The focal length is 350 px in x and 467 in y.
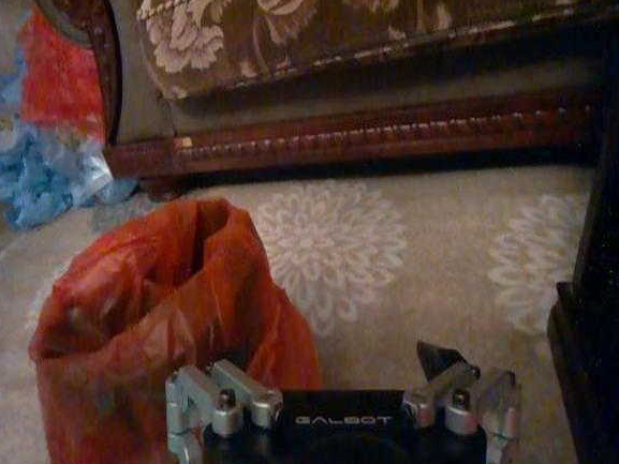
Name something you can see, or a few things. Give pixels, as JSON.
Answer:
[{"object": "garbage bag", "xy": [159, 294]}]

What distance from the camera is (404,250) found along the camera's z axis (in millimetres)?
725

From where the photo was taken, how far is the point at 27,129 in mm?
1143

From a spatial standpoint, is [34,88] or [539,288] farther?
[34,88]

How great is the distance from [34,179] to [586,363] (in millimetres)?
1513

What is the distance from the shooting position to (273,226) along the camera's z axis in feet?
2.900

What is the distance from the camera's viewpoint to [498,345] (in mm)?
532

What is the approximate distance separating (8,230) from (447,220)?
1.424 meters

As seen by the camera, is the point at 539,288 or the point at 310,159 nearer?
the point at 539,288

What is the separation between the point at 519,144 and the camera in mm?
730

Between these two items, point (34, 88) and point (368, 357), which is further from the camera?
point (34, 88)

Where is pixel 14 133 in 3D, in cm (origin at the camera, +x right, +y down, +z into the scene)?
(-96.2, -24.1, 114.3)

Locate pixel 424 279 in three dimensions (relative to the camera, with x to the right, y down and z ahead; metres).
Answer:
(0.219, 0.068, 0.661)

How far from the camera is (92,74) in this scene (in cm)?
113.0

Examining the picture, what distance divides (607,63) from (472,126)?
23.9 cm

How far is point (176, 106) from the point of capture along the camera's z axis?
3.088ft

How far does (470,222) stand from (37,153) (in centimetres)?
134.6

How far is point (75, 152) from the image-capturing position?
1.166m
